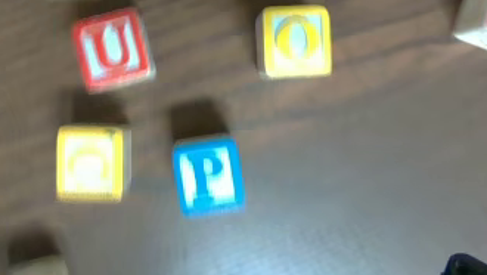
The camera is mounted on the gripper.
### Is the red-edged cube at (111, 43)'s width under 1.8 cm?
no

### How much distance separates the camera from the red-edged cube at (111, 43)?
roughly 21.2 cm

